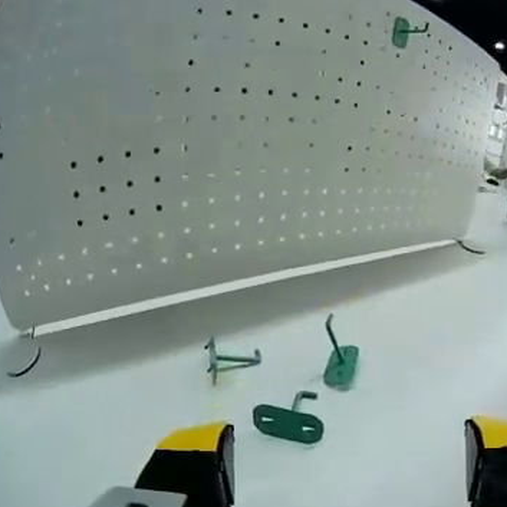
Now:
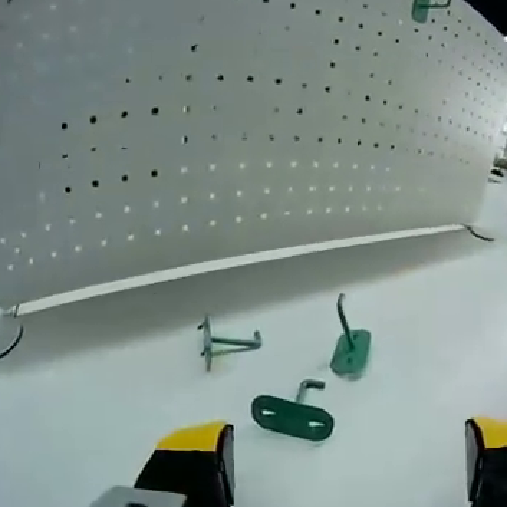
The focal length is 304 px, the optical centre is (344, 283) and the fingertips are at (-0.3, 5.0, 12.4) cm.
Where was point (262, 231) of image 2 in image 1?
[259, 257]
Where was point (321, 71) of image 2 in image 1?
[307, 104]
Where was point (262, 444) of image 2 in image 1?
[261, 448]
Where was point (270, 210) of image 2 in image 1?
[266, 237]
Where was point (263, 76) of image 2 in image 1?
[253, 115]
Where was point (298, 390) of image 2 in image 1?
[294, 400]
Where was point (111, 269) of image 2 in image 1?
[121, 294]
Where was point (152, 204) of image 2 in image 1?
[158, 235]
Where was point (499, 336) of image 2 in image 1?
[490, 346]
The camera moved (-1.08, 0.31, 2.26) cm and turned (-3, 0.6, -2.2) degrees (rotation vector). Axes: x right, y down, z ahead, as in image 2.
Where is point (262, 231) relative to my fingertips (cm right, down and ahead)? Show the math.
In image 1: (259, 257)
Lens distortion: small
Without the rotation = (259, 257) rotated by (3, -0.6, 2.2) degrees = (256, 237)
Disparity in x = 256 - 262 = -6 px, too small to triangulate
Depth ≈ 29.3 cm
Right of the camera ≈ -8.2 cm
Down from the camera ≈ -5.1 cm
Offset = (right, down, depth) - fingertips = (-8.2, -5.1, 29.3) - (-0.3, 5.0, 12.4) = (-7.9, -10.1, 16.9) cm
Between the fingers? no
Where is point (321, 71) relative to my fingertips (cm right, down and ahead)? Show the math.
In image 1: (307, 104)
Lens distortion: noticeable, but triangulation still works here
Without the rotation = (307, 104) rotated by (3, -0.6, 2.2) degrees = (310, 80)
Disparity in x = 310 - 321 = -11 px
Pixels from centre = 310 - 344 = -34 px
Depth = (focal length · move right - pixels from centre · move ahead) / disparity = (304 · (-1.08) - (-34) · 2.26) / (-11) = (-328.32 - (-76.84)) / (-11) = -251.48 / (-11) = 22.9 cm
Right of the camera ≈ -2.1 cm
Down from the camera ≈ -19.4 cm
Offset = (right, down, depth) - fingertips = (-2.1, -19.4, 22.9) - (-0.3, 5.0, 12.4) = (-1.8, -24.4, 10.5) cm
Between the fingers? no
